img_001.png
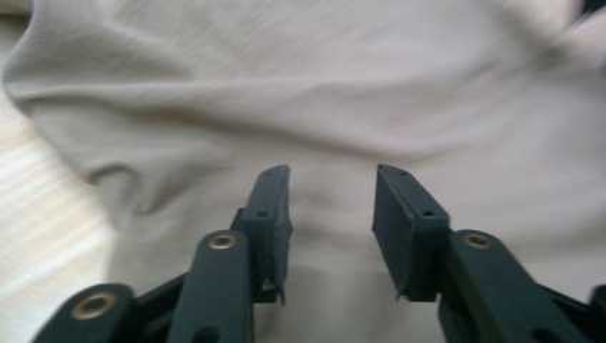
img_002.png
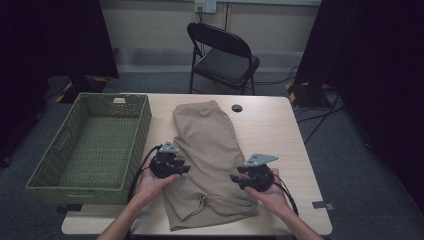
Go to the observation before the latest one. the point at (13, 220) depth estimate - 124 mm
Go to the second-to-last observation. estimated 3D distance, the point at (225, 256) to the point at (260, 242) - 11 mm
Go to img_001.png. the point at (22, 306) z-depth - 112 mm
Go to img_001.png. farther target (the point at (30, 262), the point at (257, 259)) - the point at (30, 262)
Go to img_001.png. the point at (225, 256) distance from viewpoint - 63 mm
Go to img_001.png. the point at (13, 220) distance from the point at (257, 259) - 118 mm
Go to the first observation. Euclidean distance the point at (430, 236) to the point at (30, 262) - 144 mm
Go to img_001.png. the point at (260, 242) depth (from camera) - 72 mm
